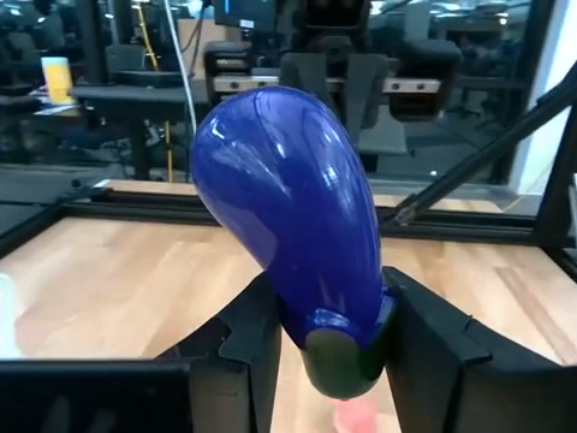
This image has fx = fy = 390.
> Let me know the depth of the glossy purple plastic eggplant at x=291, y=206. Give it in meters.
I'd say 0.078 meters.
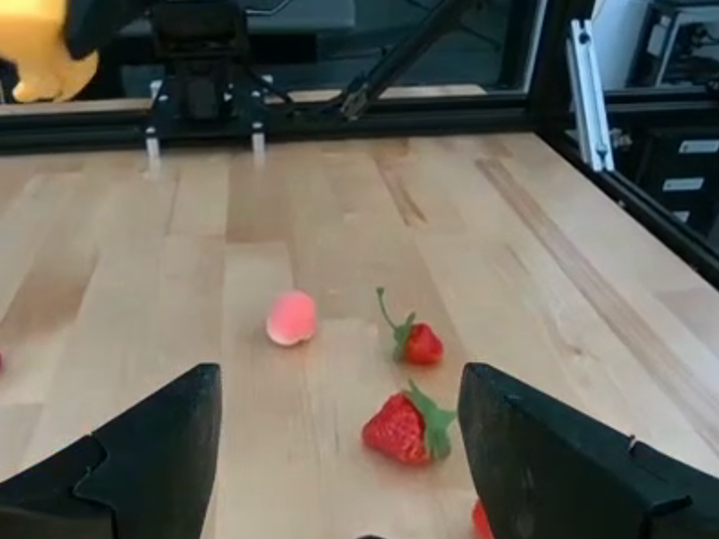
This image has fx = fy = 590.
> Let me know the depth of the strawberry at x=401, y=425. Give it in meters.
I'd say 0.267 meters.
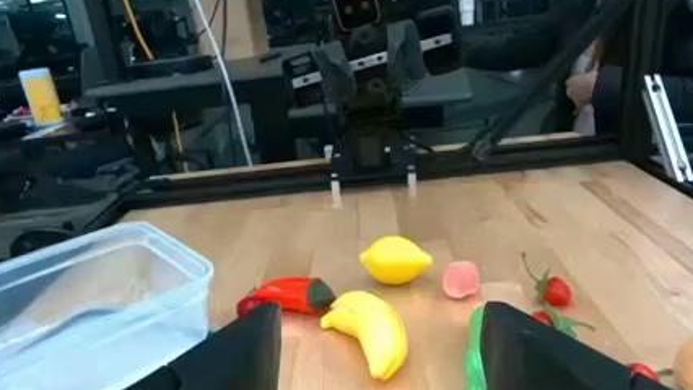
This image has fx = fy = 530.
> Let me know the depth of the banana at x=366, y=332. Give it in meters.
I'd say 0.368 meters.
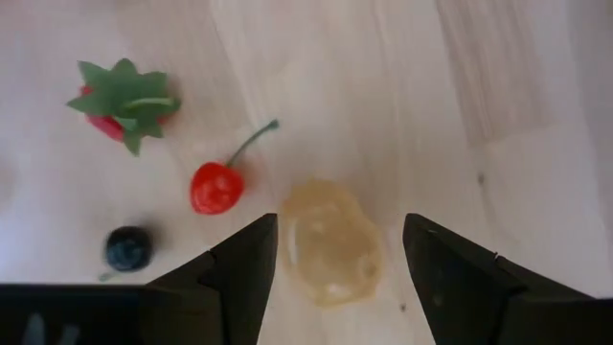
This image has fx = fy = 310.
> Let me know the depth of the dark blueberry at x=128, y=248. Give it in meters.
I'd say 0.152 meters.
